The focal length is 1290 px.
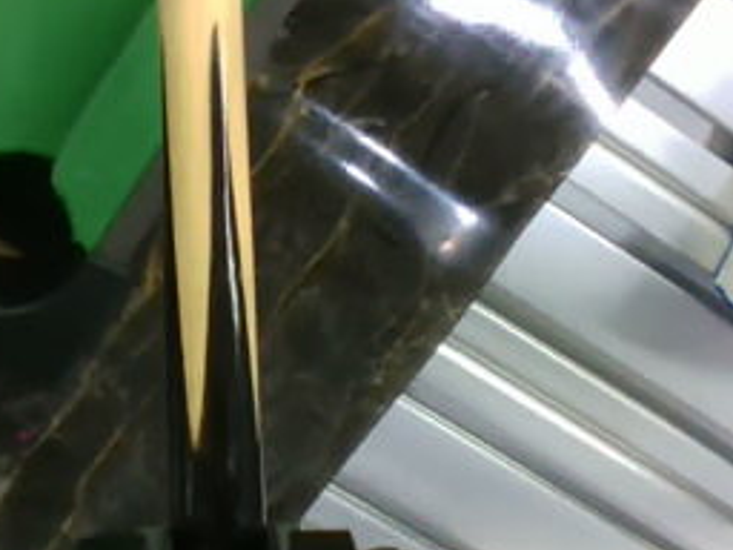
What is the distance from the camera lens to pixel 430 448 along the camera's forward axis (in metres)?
0.428

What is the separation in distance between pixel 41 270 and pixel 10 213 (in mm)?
20

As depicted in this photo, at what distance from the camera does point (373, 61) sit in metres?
0.374

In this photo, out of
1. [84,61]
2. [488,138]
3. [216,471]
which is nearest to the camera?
[216,471]

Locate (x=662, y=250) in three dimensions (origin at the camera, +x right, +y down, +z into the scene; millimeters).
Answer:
(92, -8, 417)

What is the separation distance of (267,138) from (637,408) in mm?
155

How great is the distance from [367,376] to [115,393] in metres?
0.079

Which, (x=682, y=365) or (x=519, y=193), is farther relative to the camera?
(x=682, y=365)

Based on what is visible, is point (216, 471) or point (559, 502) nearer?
point (216, 471)

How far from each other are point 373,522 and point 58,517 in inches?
4.05

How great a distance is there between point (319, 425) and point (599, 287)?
0.323 feet

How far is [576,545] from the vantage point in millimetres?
453

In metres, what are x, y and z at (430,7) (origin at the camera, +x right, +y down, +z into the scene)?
(0.019, -0.077, 0.371)

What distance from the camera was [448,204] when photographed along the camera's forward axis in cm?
39.6

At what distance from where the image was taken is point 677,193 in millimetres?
411

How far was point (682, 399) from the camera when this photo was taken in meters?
0.439

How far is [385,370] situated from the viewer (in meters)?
0.413

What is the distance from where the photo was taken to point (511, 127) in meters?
0.390

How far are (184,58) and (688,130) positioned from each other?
0.269 meters

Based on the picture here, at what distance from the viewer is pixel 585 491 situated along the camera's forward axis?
44.6cm

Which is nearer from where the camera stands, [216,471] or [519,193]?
[216,471]

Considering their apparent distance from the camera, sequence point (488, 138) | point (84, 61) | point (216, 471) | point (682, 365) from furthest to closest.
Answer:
point (682, 365)
point (488, 138)
point (84, 61)
point (216, 471)

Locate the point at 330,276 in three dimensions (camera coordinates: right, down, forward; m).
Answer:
(-0.011, 0.000, 0.397)
